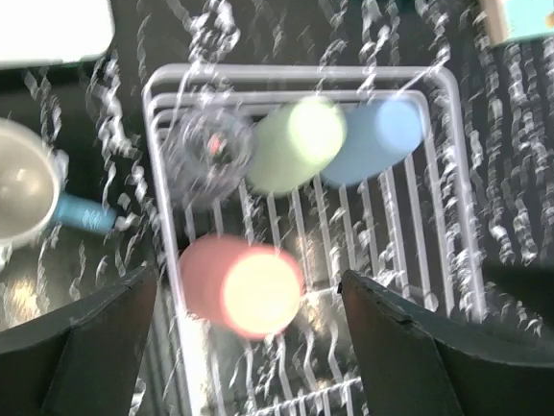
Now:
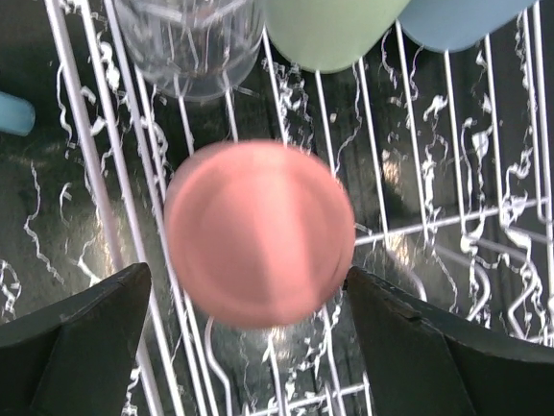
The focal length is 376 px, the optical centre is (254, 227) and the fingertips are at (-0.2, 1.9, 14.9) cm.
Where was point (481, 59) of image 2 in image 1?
[361, 189]
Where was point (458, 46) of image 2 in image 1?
[349, 185]
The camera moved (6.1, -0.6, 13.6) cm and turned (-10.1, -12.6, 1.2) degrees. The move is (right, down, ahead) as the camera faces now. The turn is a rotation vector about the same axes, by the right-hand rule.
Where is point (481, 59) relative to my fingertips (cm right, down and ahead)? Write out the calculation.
Same point in image 1: (361, 189)
Lens distortion: small
Corrected for the turn = (361, 189) rotated by (10.1, 12.6, -1.2) degrees = (463, 109)
Parallax in y = 109 − 59 = 50 px
Pixels from centre = 109 − 227 = -118 px
Depth = (focal length × move down − pixels from centre × move ahead) / parallax = (376 × (-0.6) − (-118) × 13.6) / 50 = (-225.6 − (-1604.8)) / 50 = 1379.2 / 50 = 27.6 cm
Right of the camera ≈ 16.9 cm
Down from the camera ≈ -12.6 cm
From the fingertips = (right, down, depth) − fingertips = (16.9, -12.6, 27.6) − (-0.2, 1.9, 14.9) = (17.1, -14.5, 12.7) cm
Would the fingertips close on that exact spot? no
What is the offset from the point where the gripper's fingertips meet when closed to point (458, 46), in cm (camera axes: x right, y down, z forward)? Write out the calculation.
Same point in image 1: (349, 185)
Lens distortion: small
Corrected for the turn = (349, 185) rotated by (10.1, 12.6, -1.2) degrees = (448, 105)
Parallax in y = 105 − 46 = 59 px
Pixels from centre = 105 − 227 = -122 px
Depth = (focal length × move down − pixels from centre × move ahead) / parallax = (376 × (-0.6) − (-122) × 13.6) / 59 = (-225.6 − (-1659.2)) / 59 = 1433.6 / 59 = 24.3 cm
Right of the camera ≈ 13.4 cm
Down from the camera ≈ -11.8 cm
From the fingertips = (right, down, depth) − fingertips = (13.4, -11.8, 24.3) − (-0.2, 1.9, 14.9) = (13.6, -13.7, 9.4) cm
Would the fingertips close on that exact spot? no
